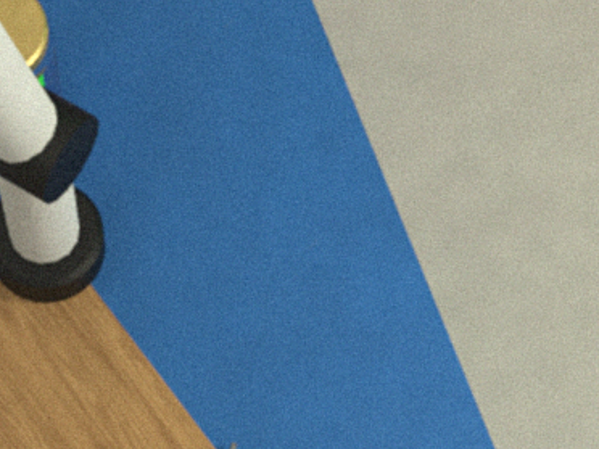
How far off is point [34, 24] from whoever took this picture (m)?
1.28

Give me the depth of point [268, 227]. (Unit: m)
1.36

closer to camera: point [74, 242] or point [414, 39]?
point [74, 242]

what is distance of point [63, 226] to the camera
(Unit: m)
1.26

